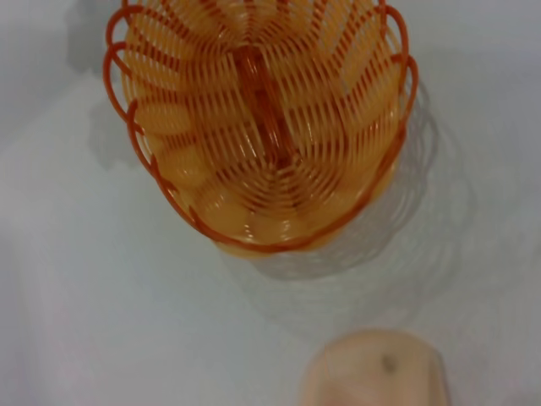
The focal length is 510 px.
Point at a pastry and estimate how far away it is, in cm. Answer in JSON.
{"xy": [375, 373], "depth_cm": 23.2}
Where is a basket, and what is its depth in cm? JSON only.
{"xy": [262, 126], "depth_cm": 26.7}
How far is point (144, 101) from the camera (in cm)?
26.4
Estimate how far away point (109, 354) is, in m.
0.255
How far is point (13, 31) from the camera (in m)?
0.348
